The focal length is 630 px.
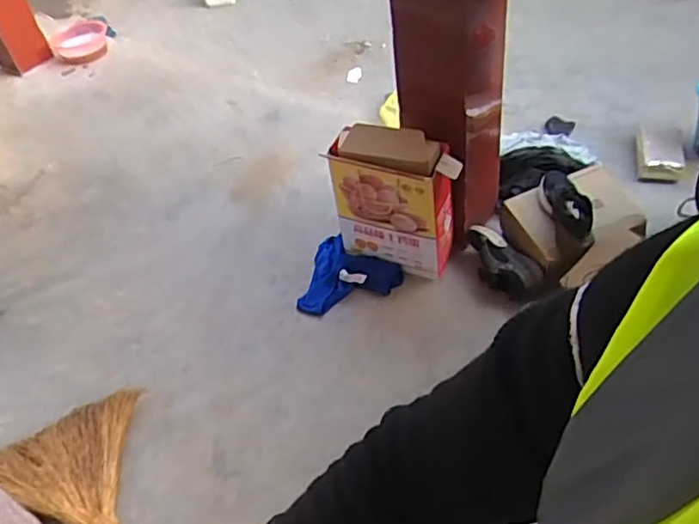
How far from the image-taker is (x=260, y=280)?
204.2 centimetres

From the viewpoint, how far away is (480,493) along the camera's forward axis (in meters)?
0.343

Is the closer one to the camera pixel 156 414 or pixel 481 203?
pixel 156 414

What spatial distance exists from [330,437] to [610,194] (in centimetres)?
103.3

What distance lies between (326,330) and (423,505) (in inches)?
56.99

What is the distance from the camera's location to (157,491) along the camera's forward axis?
4.969 ft

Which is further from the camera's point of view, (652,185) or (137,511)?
(652,185)

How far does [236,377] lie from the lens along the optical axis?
1739mm

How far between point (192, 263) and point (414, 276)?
2.458 ft

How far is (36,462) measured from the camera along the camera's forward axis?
5.015ft

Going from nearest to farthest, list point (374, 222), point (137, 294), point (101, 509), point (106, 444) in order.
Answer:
point (101, 509) < point (106, 444) < point (374, 222) < point (137, 294)

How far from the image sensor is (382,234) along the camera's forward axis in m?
1.805

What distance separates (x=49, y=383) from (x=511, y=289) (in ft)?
4.260

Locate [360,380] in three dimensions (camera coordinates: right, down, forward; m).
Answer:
(0.029, 0.313, 1.658)

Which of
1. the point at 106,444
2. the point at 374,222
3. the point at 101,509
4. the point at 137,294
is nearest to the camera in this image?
the point at 101,509

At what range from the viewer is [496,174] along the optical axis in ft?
6.191

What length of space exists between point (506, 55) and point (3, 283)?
6.783 ft

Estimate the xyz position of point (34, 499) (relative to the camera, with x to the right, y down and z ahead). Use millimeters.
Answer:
(-734, 554, 1470)

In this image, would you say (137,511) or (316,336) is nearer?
(137,511)

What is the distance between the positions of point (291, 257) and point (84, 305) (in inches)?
26.85

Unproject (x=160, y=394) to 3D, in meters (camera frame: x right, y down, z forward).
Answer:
(-0.507, 0.356, 1.689)

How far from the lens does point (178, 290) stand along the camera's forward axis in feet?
6.551

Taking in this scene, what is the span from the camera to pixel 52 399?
1689mm
